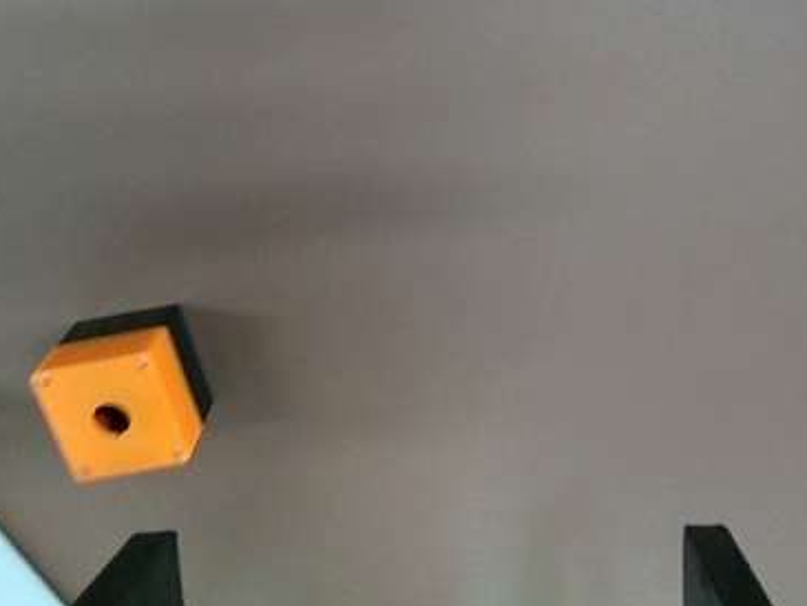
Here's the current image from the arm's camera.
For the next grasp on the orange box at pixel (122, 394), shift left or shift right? With respect to the fingers, the orange box at pixel (122, 394) is located on the left.
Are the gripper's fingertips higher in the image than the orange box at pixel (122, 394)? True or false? False.
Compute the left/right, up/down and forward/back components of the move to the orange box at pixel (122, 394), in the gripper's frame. Using the gripper's own axes, the move from the fingertips to the orange box at pixel (122, 394) is 7.9 in left, 2.9 in down and 13.0 in forward.
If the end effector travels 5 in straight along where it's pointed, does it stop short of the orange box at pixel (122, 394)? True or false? true
